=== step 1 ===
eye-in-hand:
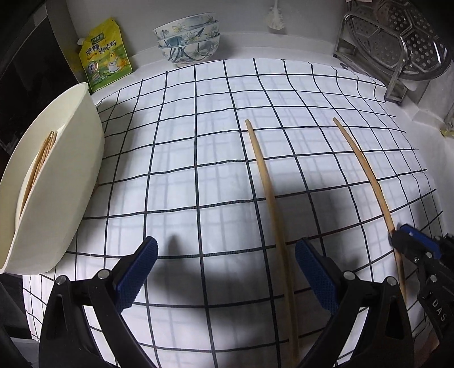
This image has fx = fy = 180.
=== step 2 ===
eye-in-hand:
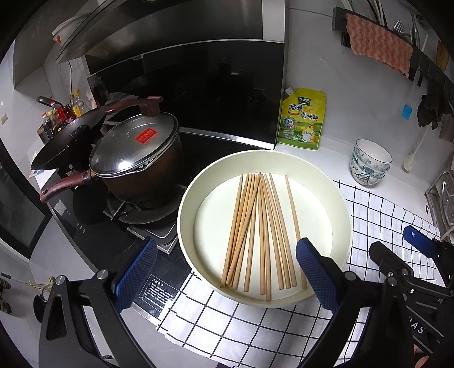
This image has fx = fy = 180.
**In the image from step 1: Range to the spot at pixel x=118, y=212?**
14.1 cm.

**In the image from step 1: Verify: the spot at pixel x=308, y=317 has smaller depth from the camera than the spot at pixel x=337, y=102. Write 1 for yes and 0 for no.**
1

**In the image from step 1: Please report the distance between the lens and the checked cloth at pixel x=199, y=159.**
15.9 cm.

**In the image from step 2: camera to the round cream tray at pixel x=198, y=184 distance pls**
31.3 cm.

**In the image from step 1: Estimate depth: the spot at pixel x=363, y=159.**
15.0 cm.

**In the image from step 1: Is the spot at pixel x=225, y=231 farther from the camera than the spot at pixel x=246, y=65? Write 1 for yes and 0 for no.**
0

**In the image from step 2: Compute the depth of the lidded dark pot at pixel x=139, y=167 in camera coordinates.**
23.8 cm.

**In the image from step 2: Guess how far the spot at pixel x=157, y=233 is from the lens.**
31.9 cm.

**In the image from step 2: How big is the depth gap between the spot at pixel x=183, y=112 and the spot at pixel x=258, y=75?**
17.1 cm.

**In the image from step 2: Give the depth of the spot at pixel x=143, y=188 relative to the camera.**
27.3 cm.

